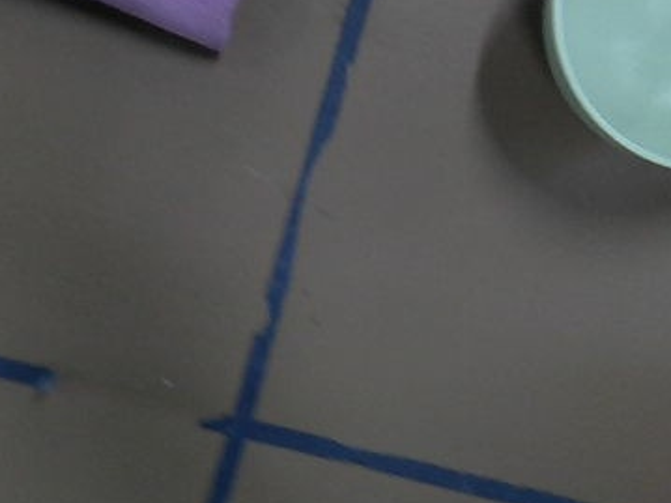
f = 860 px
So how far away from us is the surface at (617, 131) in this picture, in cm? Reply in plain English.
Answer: Roughly 39.6 centimetres.
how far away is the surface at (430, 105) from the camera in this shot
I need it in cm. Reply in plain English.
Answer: The camera is 40.8 centimetres from the surface at (430, 105).
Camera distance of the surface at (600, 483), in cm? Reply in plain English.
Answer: It's about 42.7 centimetres away.
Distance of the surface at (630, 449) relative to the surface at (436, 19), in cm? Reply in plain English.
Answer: Roughly 22.4 centimetres.
